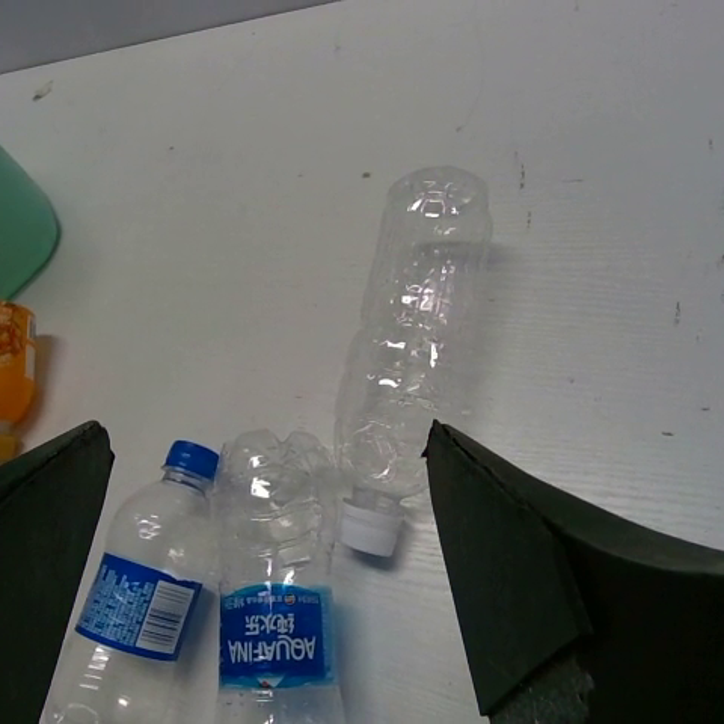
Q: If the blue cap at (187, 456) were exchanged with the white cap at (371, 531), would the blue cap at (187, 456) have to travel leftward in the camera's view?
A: No
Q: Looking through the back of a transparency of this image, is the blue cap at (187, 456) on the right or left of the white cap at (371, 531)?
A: Right
